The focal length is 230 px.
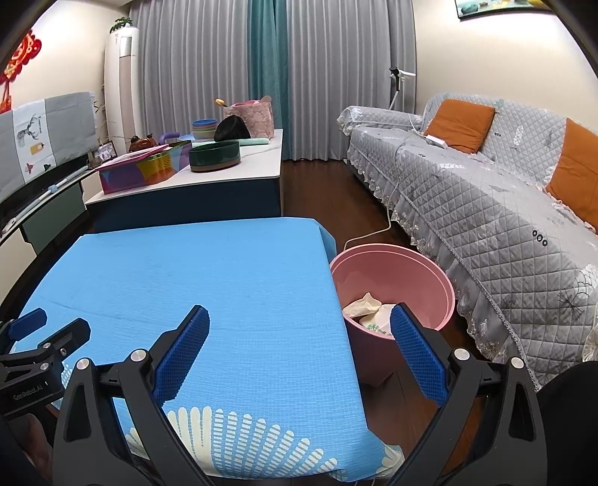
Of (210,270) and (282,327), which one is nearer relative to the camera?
(282,327)

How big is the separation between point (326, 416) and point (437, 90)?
2.359 meters

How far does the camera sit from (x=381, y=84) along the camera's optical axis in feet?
6.010

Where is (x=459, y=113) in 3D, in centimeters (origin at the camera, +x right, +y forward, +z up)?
(103.6, 102.8, 85.6)

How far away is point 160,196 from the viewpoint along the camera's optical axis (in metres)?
0.466

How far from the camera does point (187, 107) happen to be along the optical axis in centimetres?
181.8

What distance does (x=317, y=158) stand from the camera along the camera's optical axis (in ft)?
7.419

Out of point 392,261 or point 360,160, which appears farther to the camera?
point 360,160

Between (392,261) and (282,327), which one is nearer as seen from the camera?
(282,327)

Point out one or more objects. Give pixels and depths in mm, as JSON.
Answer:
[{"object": "dark green round dish", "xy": [215, 155], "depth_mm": 510}, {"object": "grey quilted sofa", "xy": [486, 194], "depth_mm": 442}, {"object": "colourful tin box", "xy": [146, 168], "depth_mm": 460}, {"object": "white coffee table", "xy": [247, 172], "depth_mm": 500}, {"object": "blue cloth", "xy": [209, 284], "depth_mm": 343}, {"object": "pink bin", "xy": [430, 277], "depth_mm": 425}]

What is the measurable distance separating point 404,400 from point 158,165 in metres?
0.852

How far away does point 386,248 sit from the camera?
48.4 centimetres

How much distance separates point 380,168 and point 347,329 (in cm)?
102.4

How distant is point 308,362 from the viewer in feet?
0.775

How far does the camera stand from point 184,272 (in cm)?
36.5

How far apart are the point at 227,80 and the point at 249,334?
2326 millimetres

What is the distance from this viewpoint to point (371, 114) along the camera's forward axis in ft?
5.056

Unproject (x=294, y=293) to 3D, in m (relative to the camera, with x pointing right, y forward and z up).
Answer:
(-0.007, 0.329, -0.070)
